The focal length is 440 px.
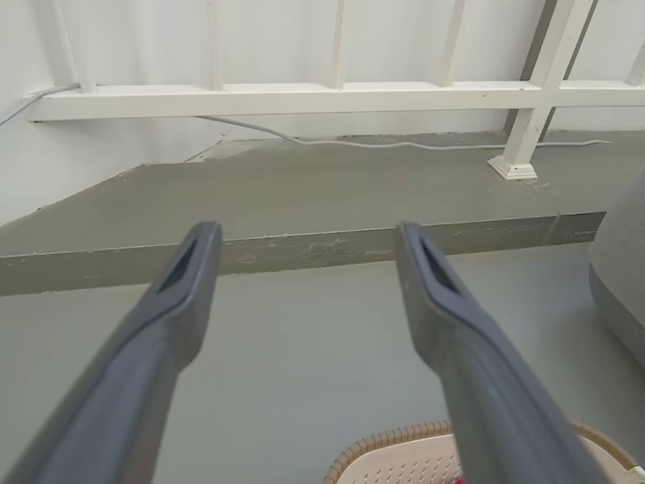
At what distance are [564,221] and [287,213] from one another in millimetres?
501

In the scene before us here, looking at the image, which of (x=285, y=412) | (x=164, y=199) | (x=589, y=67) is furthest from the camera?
(x=589, y=67)

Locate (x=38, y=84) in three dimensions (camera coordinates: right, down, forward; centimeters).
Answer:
(-41.2, -22.8, 58.7)

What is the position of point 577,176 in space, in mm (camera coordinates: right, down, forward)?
(516, -134, 912)

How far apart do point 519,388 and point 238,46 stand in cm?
89.9

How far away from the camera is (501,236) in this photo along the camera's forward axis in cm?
79.8

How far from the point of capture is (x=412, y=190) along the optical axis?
0.823m

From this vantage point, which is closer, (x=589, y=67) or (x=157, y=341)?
(x=157, y=341)

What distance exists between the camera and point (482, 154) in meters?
0.953

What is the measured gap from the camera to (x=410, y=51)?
3.088ft

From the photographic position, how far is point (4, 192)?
2.018 ft

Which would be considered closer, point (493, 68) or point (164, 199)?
point (164, 199)

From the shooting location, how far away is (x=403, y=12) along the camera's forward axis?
34.79 inches

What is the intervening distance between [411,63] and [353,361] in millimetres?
676

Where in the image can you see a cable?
(399, 144)

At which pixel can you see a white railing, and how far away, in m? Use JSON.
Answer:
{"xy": [347, 95], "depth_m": 0.697}

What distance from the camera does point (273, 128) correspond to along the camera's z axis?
901mm

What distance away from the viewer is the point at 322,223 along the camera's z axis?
2.366ft

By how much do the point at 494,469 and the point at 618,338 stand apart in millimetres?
710

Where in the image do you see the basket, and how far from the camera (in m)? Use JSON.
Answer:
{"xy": [382, 476], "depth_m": 0.402}
